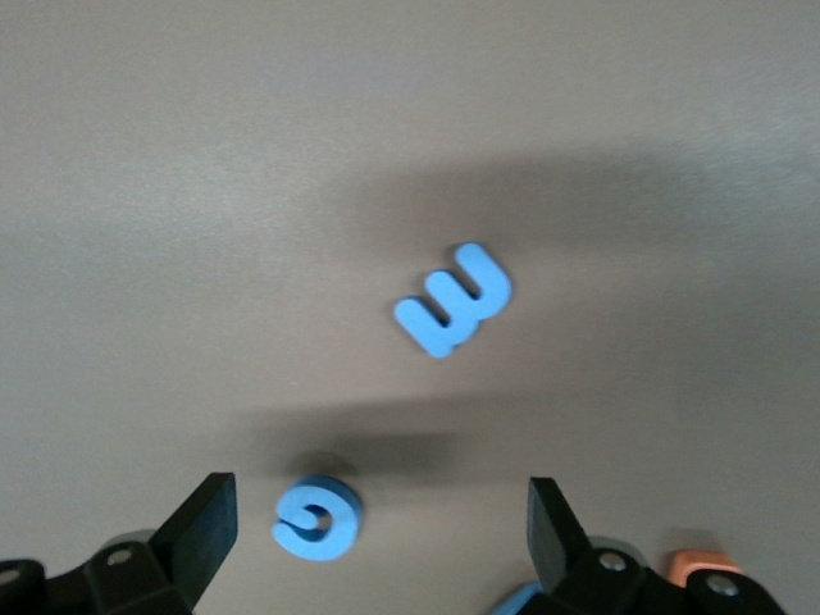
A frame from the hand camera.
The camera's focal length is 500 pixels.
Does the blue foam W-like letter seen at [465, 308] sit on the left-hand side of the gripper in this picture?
Nope.
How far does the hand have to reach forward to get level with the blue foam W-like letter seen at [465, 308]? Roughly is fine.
The blue foam W-like letter seen at [465, 308] is 1 cm ahead.
